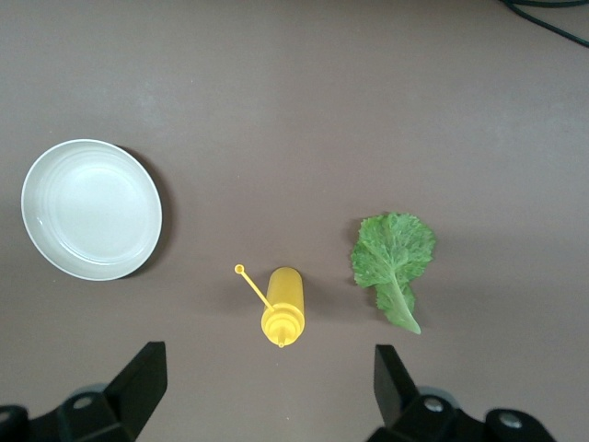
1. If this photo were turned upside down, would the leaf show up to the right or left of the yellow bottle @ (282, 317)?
Left.
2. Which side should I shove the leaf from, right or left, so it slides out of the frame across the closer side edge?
Left.
